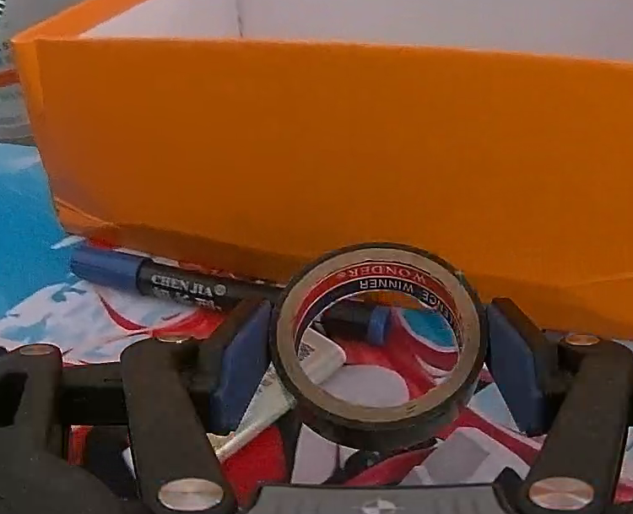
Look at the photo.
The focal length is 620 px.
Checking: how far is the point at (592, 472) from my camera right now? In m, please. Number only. 0.061
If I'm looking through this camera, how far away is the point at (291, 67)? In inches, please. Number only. 7.5
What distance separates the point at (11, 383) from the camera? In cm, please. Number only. 8.6
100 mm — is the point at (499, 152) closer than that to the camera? no
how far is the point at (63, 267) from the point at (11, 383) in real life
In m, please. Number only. 0.210
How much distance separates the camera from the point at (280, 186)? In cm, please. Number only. 21.9
